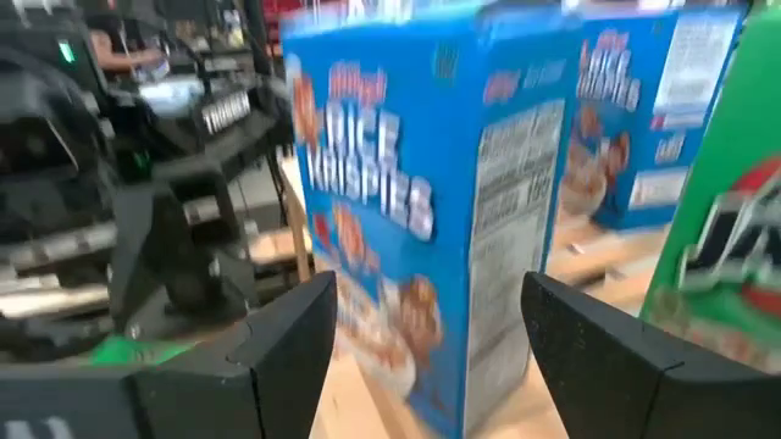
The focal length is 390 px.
Distance of the box seen at column 435, row 90 from the gripper fingertips? Answer in inches.

2.1 inches

